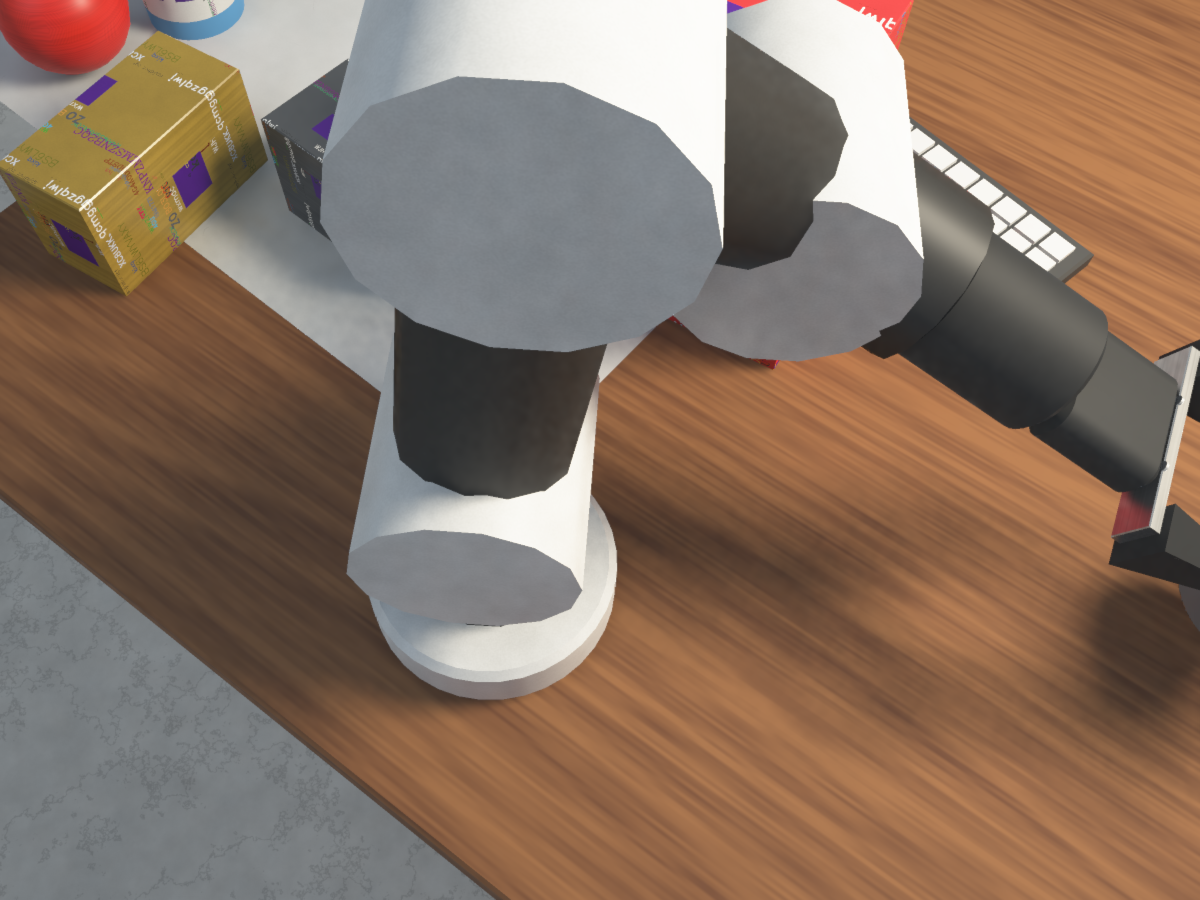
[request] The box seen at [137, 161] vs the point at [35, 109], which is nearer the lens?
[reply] The box seen at [137, 161]
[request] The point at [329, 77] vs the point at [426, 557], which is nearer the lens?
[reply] The point at [426, 557]
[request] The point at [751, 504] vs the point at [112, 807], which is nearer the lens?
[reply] The point at [751, 504]
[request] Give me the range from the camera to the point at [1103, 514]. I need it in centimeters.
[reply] About 60.4 cm
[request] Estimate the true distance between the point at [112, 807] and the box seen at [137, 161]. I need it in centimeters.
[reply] About 105.4 cm
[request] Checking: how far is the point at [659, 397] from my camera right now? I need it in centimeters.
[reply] About 63.4 cm
